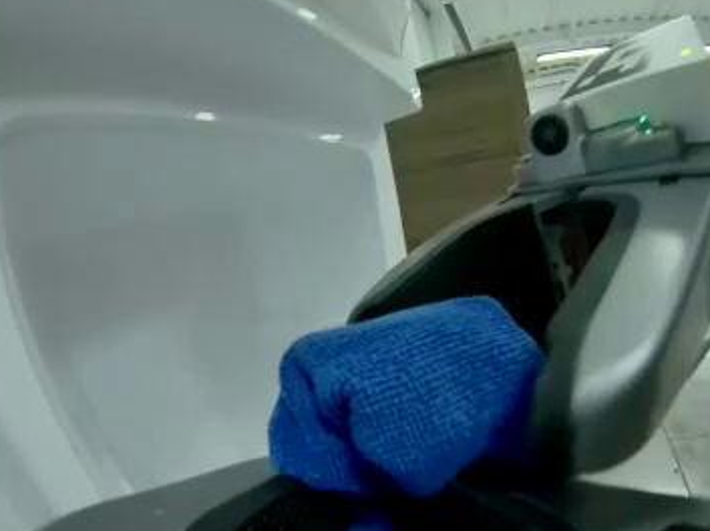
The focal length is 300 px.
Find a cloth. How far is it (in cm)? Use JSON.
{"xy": [393, 403], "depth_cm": 7.1}
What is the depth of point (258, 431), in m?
0.319
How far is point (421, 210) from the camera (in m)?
0.942
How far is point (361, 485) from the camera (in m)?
0.075
